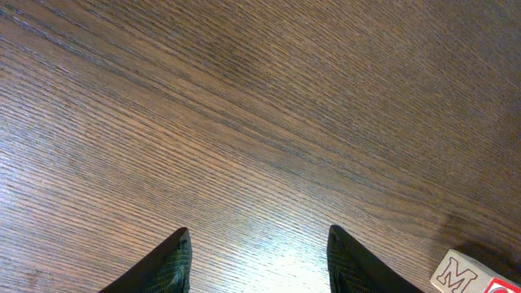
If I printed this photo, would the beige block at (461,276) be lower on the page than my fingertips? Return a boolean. true
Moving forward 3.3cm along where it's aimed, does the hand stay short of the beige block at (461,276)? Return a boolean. true
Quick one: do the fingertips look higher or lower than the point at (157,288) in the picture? higher
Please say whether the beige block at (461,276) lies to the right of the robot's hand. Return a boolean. true
